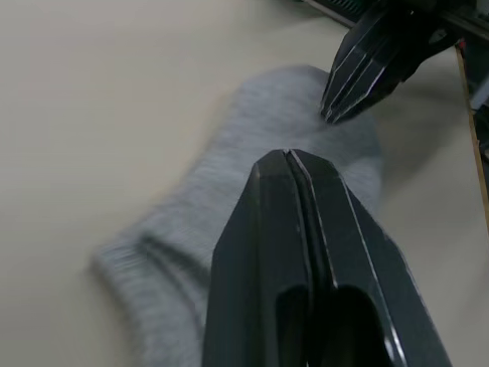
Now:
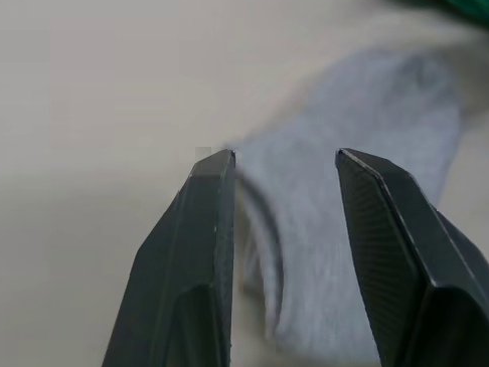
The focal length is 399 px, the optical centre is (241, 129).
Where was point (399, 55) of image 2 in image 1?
[299, 77]
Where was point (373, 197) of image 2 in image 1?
on the gripper
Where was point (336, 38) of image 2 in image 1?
[227, 69]
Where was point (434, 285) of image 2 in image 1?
on the gripper
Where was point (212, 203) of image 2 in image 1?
on the gripper
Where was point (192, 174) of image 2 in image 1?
on the gripper
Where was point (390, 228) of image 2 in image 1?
on the gripper
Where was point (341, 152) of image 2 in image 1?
on the gripper
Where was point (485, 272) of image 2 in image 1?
on the gripper
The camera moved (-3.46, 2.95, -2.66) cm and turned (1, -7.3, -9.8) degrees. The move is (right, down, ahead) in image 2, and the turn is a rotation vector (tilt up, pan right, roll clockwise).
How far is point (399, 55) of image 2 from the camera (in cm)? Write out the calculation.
Match in image 1: (299, 77)
Lens distortion: small
Corrected for the turn = (299, 77) rotated by (-1, 7.3, 9.8) degrees = (360, 98)
Disparity in y = 98 - 55 = 43 px
Pixels from centre = 98 - 129 = -31 px
Depth = (focal length * move down - pixels from centre * move ahead) / disparity = (399 * 2.95 - (-31) * (-2.66)) / 43 = (1177.05 - 82.46) / 43 = 1094.59 / 43 = 25.5 cm
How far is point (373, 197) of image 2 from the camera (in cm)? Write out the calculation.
Match in image 1: it moves with the camera, so can't triangulate
Depth ≈ 7.4 cm
